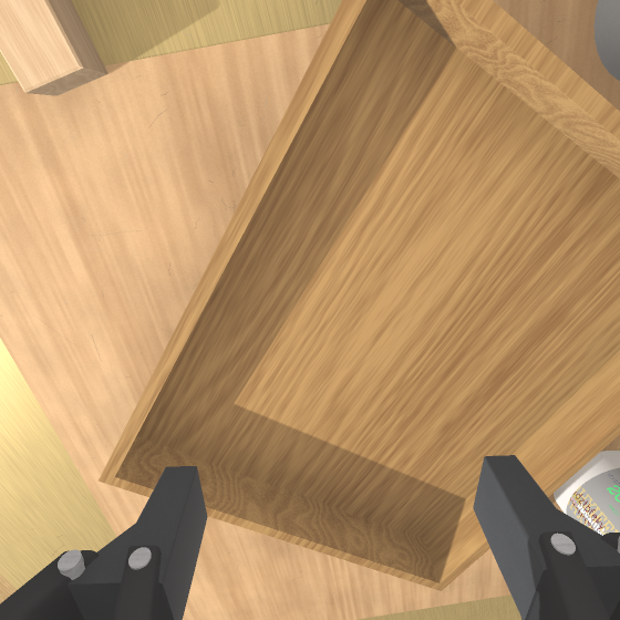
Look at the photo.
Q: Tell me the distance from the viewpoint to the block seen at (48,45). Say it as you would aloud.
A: One hundred forty-one millimetres
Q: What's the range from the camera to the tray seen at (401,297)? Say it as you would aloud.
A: Two hundred sixteen millimetres
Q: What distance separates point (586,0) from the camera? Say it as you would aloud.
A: One hundred sixty-five millimetres
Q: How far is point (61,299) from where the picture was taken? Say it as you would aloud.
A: Two hundred eight millimetres
